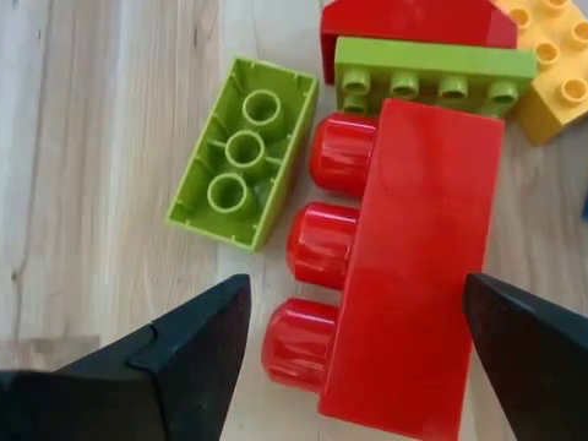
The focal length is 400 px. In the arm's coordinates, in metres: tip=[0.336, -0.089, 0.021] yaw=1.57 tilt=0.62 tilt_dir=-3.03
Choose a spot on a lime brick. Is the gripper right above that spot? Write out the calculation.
Lime brick: at (243, 154)
Where the gripper would land: (363, 294)
Gap right in the picture ≈ -0.041 m
Gap up in the picture ≈ 0.049 m
Picture right, in the arm's axes = (cos(yaw), sin(yaw)) = (cos(1.57), sin(1.57)) = (0.001, 1.000)
Picture up, in the arm's axes = (-sin(yaw), cos(yaw)) = (-1.000, 0.001)
Move = gap right * picture right + gap up * picture up = -0.041 * (0.001, 1.000) + 0.049 * (-1.000, 0.001) = (-0.049, -0.041) m
New position = tip + move = (0.336, -0.089) + (-0.049, -0.041) = (0.287, -0.130) m
Distance to move = sqrt((-0.049)^2 + (-0.041)^2) = 0.064 m
Lined up (within 0.02 m)? 0.064 >= 0.02, so no
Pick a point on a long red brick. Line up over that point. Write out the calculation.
Long red brick: at (404, 270)
Where the gripper would land: (363, 294)
Gap right in the picture ≈ 0.012 m
Gap up in the picture ≈ 0.007 m
Picture right, in the arm's axes = (cos(yaw), sin(yaw)) = (cos(1.57), sin(1.57)) = (0.001, 1.000)
Picture up, in the arm's axes = (-sin(yaw), cos(yaw)) = (-1.000, 0.001)
Move = gap right * picture right + gap up * picture up = 0.012 * (0.001, 1.000) + 0.007 * (-1.000, 0.001) = (-0.007, 0.012) m
New position = tip + move = (0.336, -0.089) + (-0.007, 0.012) = (0.329, -0.077) m
Distance to move = sqrt((-0.007)^2 + 0.012^2) = 0.014 m
Lined up before the move (within 0.02 m)? 0.014 < 0.02, so yes
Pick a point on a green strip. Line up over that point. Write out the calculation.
Green strip: at (435, 75)
Where the gripper would land: (363, 294)
Gap right in the picture ≈ 0.025 m
Gap up in the picture ≈ 0.070 m
Picture right, in the arm's axes = (cos(yaw), sin(yaw)) = (cos(1.57), sin(1.57)) = (0.001, 1.000)
Picture up, in the arm's axes = (-sin(yaw), cos(yaw)) = (-1.000, 0.001)
Move = gap right * picture right + gap up * picture up = 0.025 * (0.001, 1.000) + 0.070 * (-1.000, 0.001) = (-0.070, 0.025) m
New position = tip + move = (0.336, -0.089) + (-0.070, 0.025) = (0.266, -0.064) m
Distance to move = sqrt((-0.070)^2 + 0.025^2) = 0.074 m
Lined up before the move (within 0.02 m)? 0.074 >= 0.02, so no
